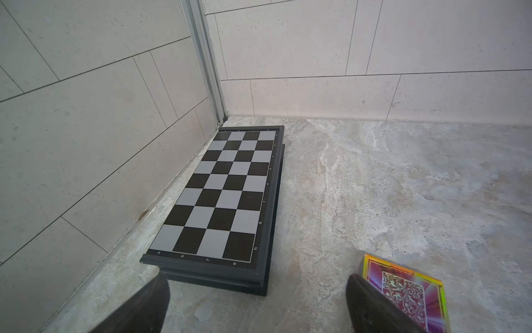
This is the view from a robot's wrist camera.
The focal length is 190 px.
### By how much should the gripper move forward to bring its tips level with the chessboard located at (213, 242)?
1. 2.2 centimeters
2. 7.4 centimeters
3. 13.8 centimeters
4. 4.0 centimeters
2.

### By how much should the gripper move forward to bring its tips level with the shiny patterned card?
1. 2.9 centimeters
2. 6.0 centimeters
1.

### What lateral offset separates the chessboard from the gripper's fingertips?
1. 4.8 centimeters to the right
2. 4.8 centimeters to the left
2.

### Is the shiny patterned card right of the gripper or left of it?
1. right
2. left
1.

### Which direction along the image's vertical axis must the gripper shift to point at the shiny patterned card?
1. down
2. up
1.

